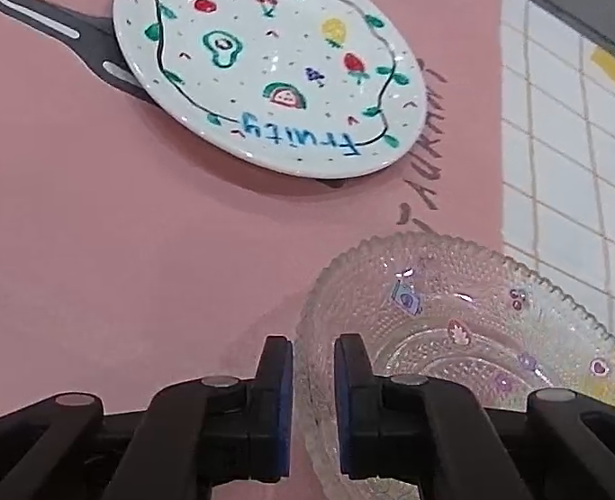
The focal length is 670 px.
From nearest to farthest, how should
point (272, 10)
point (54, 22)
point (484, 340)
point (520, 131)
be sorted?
point (484, 340)
point (54, 22)
point (272, 10)
point (520, 131)

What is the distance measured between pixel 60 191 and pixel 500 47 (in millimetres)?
278

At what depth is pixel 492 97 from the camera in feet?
1.151

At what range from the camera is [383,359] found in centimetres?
18.6

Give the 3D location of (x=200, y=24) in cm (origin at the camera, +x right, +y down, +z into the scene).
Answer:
(-4.6, -9.5, 27.4)

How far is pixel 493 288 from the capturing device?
0.203 m

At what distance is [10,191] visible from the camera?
0.676 feet

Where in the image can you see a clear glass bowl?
(463, 346)

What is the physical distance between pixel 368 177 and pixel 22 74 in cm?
14.4

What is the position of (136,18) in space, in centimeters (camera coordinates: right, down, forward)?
(-6.9, -9.1, 25.2)

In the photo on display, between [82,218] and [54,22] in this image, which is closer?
[82,218]

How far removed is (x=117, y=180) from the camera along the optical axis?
8.90 inches

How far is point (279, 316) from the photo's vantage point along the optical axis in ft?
0.747

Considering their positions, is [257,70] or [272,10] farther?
[272,10]

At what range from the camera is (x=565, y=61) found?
0.411 meters

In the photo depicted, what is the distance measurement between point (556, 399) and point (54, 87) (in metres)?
0.207

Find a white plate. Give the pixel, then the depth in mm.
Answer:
(268, 67), 277 mm

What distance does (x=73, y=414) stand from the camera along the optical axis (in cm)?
9.1

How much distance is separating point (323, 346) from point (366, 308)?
21 mm
